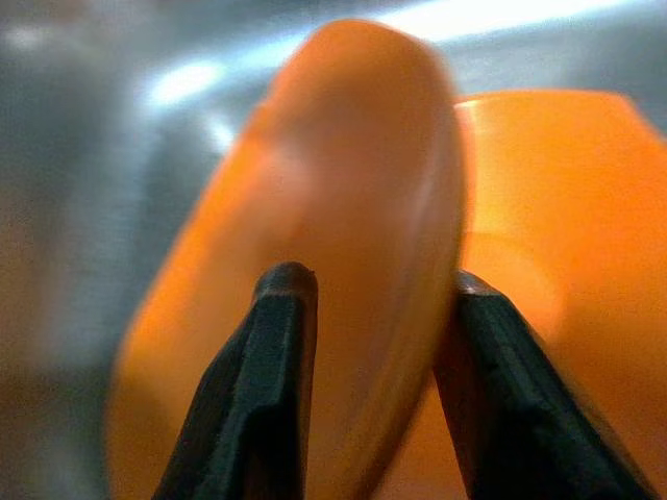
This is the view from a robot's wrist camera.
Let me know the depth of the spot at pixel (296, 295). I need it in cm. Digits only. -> 7.5
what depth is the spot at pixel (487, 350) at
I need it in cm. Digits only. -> 6.7
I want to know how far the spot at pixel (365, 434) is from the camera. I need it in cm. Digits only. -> 7.0
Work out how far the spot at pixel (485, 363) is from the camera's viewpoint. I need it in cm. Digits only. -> 6.6
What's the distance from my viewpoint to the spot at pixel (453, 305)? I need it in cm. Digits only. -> 7.5
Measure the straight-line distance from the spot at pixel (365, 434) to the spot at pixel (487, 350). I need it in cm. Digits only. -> 2.4
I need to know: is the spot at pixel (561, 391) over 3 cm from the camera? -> yep
